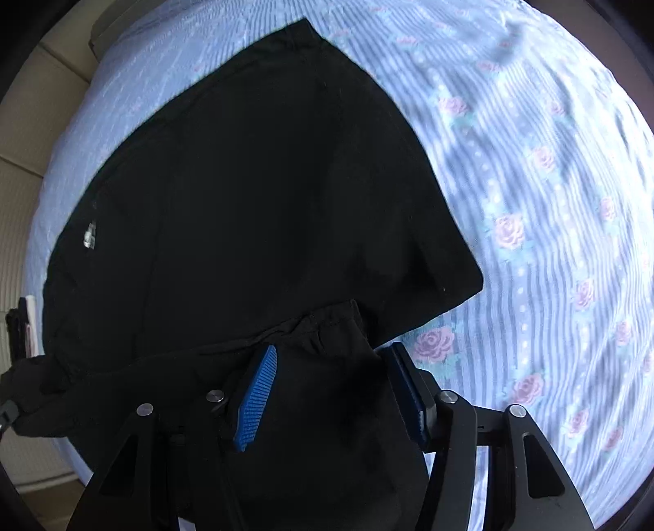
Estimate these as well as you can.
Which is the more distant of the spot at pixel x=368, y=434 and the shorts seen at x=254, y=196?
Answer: The shorts seen at x=254, y=196.
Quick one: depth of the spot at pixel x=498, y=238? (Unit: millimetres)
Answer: 107mm.
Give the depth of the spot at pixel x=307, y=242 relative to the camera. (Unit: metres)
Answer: 0.123m.
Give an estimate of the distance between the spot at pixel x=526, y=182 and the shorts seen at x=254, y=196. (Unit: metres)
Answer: 0.157m.
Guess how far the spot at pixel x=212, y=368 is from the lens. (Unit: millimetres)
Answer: 120mm.
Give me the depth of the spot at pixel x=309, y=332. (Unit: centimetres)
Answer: 11.7cm.
